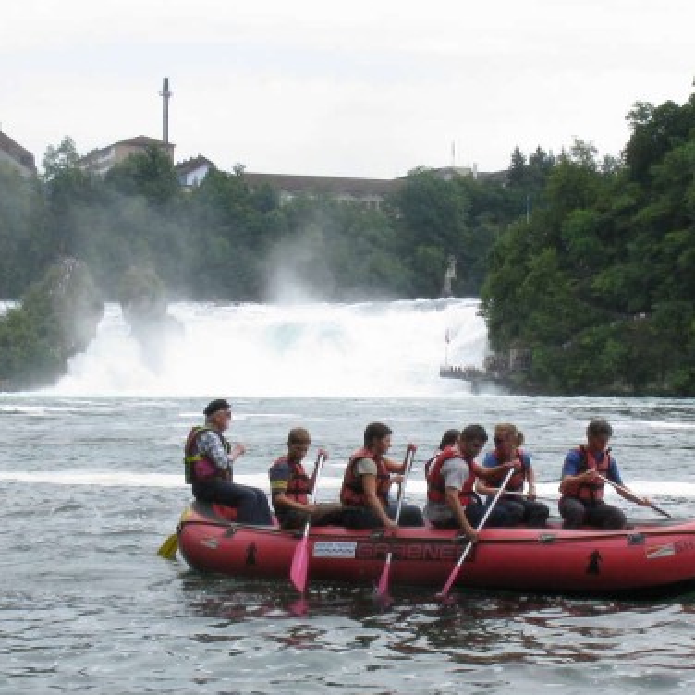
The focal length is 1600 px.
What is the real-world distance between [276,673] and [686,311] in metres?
73.3

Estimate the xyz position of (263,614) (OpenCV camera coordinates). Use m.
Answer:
(-0.68, 2.18, 12.92)

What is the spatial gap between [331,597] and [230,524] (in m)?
1.46

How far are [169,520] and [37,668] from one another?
948 cm

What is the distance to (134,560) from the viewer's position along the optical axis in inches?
628

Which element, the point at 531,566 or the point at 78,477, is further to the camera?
the point at 78,477

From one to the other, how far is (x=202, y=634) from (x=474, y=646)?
2017 mm

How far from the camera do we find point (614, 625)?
41.0 ft

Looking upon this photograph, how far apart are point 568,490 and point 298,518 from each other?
2559 mm

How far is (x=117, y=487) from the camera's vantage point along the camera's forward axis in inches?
955

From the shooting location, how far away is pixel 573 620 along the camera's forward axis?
12.8 meters

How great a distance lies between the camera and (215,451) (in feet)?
51.0

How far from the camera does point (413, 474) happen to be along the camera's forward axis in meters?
29.0

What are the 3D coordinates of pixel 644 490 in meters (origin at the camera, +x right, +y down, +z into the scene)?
(4.51, 2.20, 24.76)

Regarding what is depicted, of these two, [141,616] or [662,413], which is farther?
[662,413]

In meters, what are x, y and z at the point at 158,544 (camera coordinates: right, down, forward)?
(-2.08, 2.16, 17.40)

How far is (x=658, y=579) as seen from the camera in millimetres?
13577

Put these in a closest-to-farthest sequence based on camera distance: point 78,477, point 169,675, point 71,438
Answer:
point 169,675
point 78,477
point 71,438

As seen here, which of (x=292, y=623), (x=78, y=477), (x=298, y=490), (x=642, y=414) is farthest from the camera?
(x=642, y=414)

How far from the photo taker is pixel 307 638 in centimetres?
1178

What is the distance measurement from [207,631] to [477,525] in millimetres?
3242

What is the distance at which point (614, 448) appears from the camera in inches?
1366
